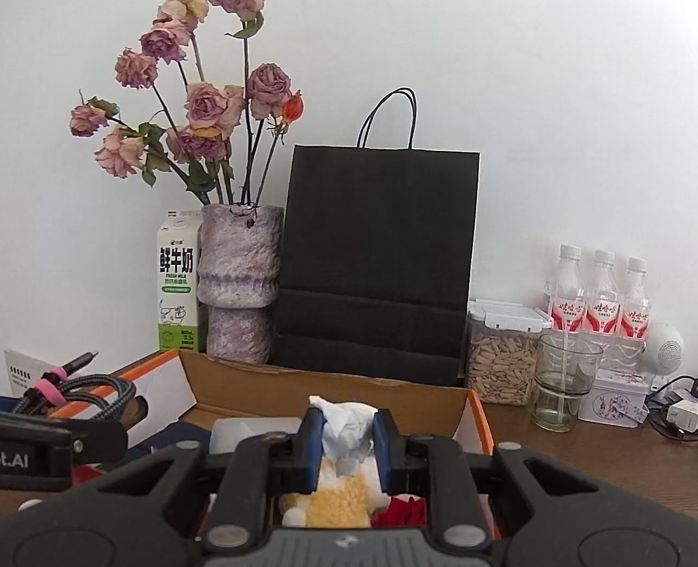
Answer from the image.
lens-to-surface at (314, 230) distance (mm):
534
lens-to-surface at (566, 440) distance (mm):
408
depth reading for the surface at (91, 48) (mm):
705
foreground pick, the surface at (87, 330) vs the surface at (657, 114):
surface at (657, 114)
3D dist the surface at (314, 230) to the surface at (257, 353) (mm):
208
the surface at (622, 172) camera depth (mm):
521
